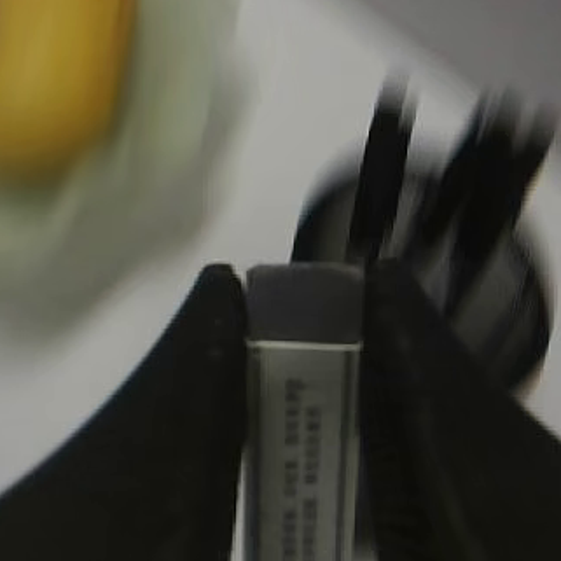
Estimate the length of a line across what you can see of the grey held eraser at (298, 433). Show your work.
Actual size ~ 1.3 cm
Edge pixels: (248, 433), (357, 435)
Size in pixels = sqrt((357 - 248)**2 + (435 - 433)**2) = 109 px
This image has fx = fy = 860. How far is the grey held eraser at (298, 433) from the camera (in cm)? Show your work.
Depth = focal length * actual size / size in pixels = 860 * 1.3 / 109 = 10.3 cm
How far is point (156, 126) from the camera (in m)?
0.38
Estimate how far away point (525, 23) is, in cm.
37.8
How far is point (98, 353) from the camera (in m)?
0.32
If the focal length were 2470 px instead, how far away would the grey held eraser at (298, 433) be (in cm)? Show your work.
Depth = focal length * actual size / size in pixels = 2470 * 1.3 / 109 = 29.5 cm
